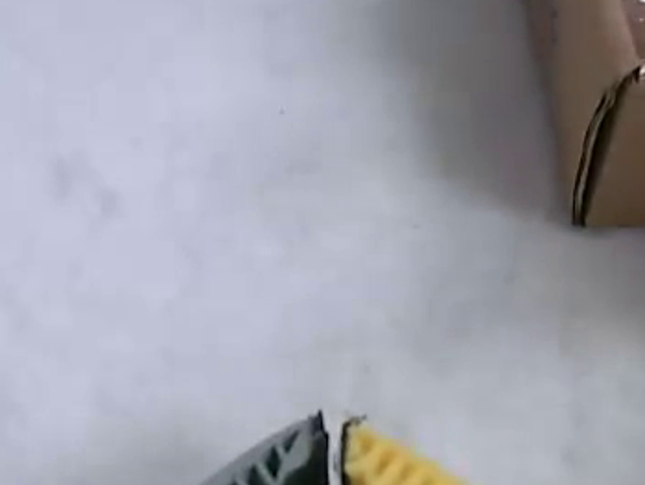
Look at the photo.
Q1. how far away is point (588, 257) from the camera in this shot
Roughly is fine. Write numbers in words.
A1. one hundred ninety-two millimetres

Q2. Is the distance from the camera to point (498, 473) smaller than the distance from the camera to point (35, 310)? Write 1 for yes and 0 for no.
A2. 1

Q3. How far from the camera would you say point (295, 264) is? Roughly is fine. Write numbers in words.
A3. one hundred ninety-seven millimetres

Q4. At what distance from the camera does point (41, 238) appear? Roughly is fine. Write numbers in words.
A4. two hundred six millimetres

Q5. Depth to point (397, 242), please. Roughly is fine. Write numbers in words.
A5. one hundred ninety-eight millimetres

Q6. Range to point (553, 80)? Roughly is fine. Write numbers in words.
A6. two hundred six millimetres

